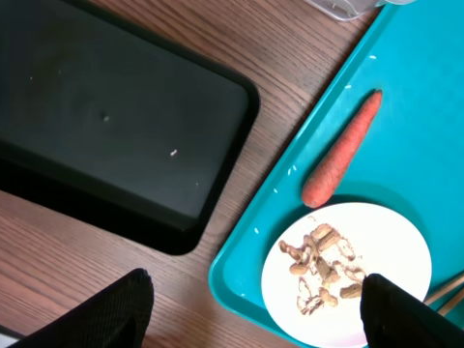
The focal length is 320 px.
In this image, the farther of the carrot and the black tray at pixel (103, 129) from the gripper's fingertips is the black tray.
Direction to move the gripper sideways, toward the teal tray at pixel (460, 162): right.
